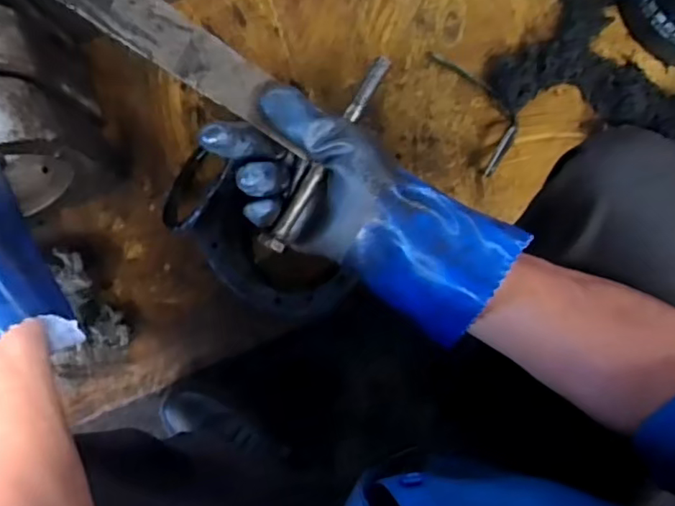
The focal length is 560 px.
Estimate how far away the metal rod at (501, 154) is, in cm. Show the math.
Endpoints: (516, 125), (484, 177)
Physical span ≈ 8.9 cm
Span in pixels = √((516 - 484)² + (177 - 125)²) = 61 px
Distance from the camera = focal length · physical span / span in pixels = 560 · 8.9 / 61 = 81.7 cm
